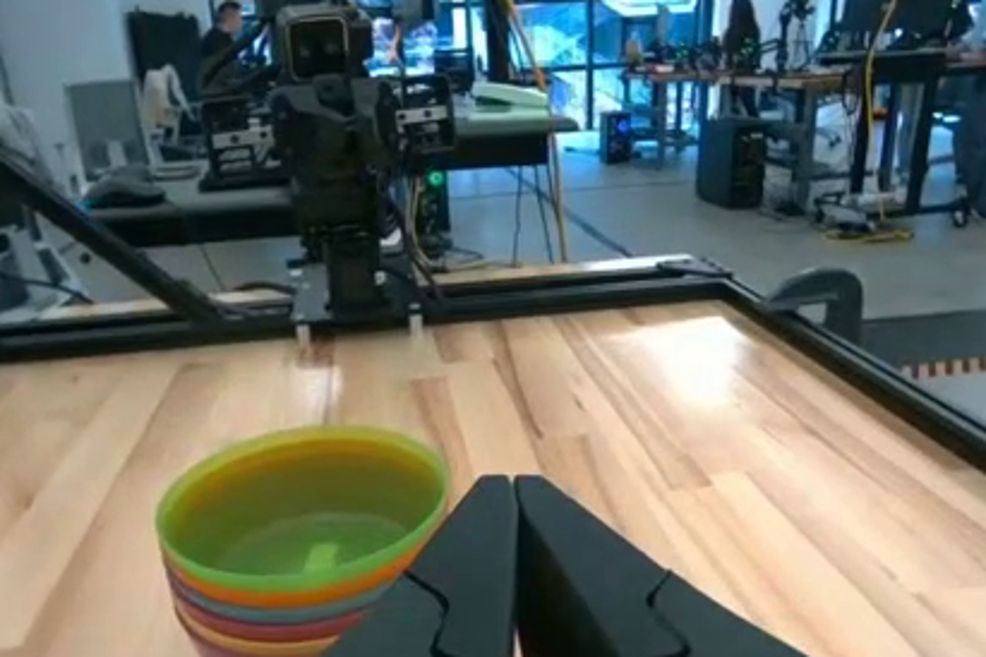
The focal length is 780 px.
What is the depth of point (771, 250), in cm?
368.8
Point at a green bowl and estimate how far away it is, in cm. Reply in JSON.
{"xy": [301, 511], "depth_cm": 35.1}
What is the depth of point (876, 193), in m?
4.026
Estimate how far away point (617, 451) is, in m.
0.504
